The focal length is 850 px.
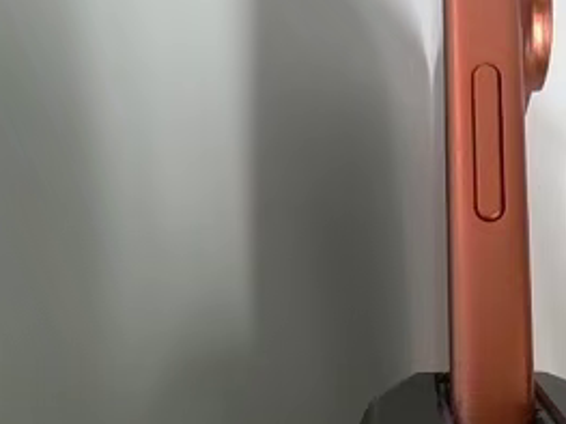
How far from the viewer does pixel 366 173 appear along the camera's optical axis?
170mm

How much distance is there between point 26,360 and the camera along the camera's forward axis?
0.11 meters

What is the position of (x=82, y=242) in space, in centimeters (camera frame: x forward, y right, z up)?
(11.9, -2.7, -0.4)

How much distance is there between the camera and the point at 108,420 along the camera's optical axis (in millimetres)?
113

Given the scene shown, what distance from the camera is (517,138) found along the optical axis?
0.296ft

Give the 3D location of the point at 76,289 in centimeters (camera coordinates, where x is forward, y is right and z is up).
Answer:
(11.6, -2.7, -1.0)

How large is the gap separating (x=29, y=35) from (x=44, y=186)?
0.89 inches

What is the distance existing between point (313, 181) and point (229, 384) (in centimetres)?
4.5

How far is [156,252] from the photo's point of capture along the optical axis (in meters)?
0.13

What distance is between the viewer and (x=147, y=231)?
0.13m

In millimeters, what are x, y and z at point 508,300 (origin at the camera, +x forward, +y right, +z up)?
(85, 23, -9)

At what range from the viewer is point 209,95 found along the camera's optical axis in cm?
14.6

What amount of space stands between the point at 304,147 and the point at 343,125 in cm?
1.3

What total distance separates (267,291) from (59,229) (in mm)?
37

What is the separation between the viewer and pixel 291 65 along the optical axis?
0.16 m

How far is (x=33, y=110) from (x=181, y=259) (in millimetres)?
29

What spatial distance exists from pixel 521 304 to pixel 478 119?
21 mm

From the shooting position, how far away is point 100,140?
0.417 ft
